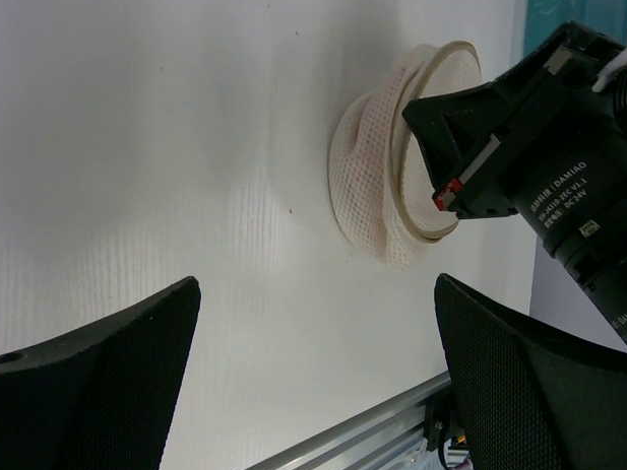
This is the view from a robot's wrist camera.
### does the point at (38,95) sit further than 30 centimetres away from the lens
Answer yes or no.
No

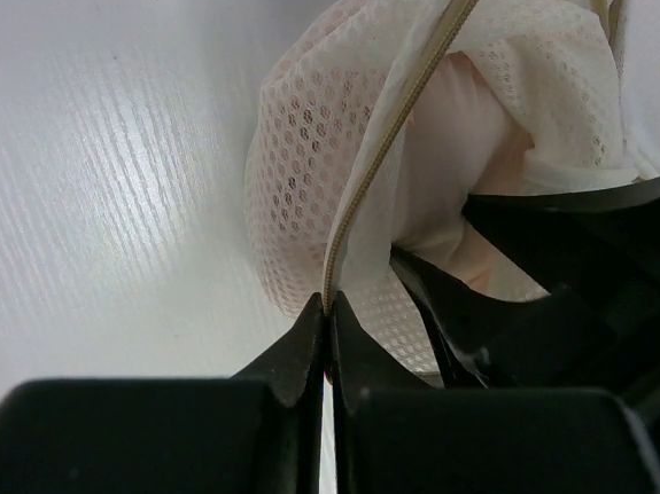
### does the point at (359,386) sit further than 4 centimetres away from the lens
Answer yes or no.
Yes

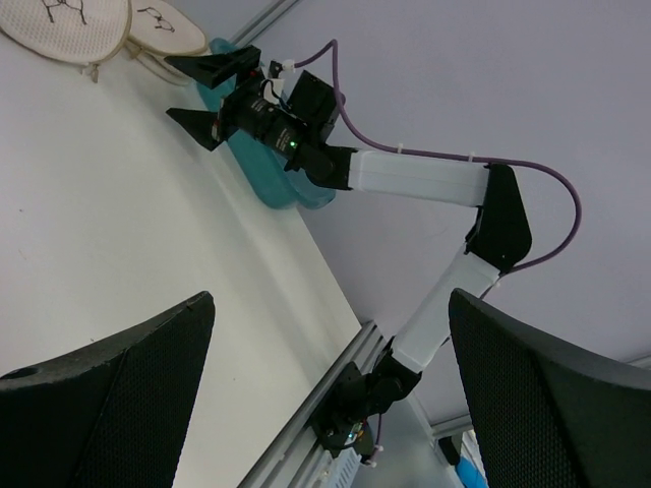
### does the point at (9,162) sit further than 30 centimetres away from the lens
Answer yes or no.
Yes

